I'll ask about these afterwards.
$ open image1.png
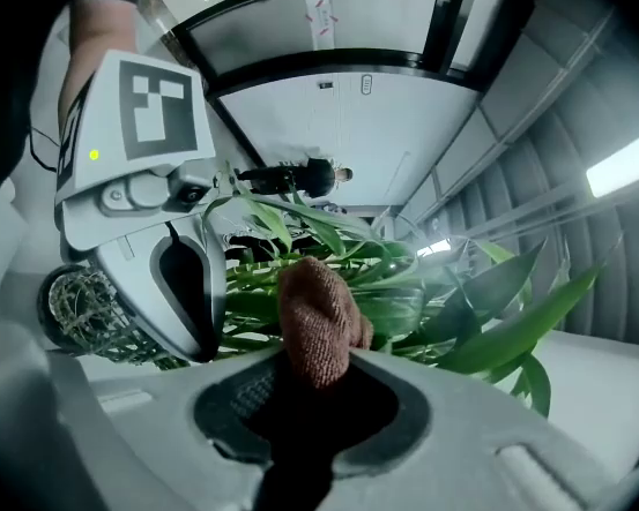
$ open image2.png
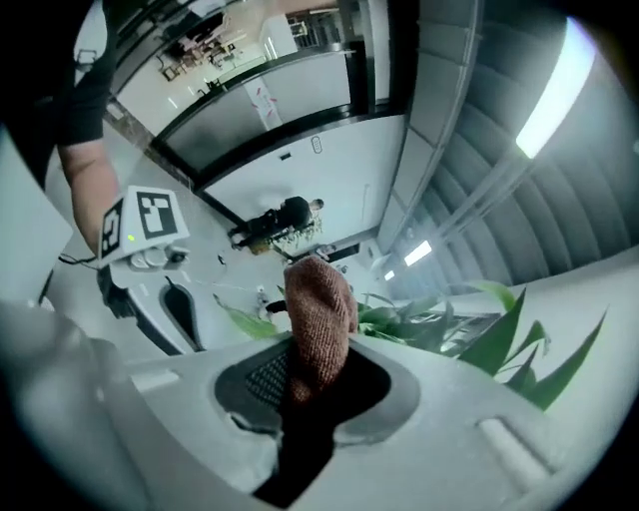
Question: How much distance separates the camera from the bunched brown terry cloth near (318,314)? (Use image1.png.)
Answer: 0.085 meters.

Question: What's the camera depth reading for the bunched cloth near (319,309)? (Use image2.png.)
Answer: 0.085 meters.

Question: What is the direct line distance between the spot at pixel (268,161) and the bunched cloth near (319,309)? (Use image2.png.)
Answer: 2.313 meters.

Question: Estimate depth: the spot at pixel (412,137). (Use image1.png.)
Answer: 2.166 meters.

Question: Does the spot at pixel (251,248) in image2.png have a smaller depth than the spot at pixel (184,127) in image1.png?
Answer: No.

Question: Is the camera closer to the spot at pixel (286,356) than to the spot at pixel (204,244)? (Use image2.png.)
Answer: Yes.

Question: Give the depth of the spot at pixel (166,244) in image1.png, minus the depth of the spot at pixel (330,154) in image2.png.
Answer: -1.926 meters.

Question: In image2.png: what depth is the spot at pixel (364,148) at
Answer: 2.064 meters.

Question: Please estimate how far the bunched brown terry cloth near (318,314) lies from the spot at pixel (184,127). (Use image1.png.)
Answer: 0.133 meters.

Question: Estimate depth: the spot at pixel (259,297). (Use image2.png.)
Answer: 2.659 meters.

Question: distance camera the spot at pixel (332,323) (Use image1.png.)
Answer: 0.082 meters.

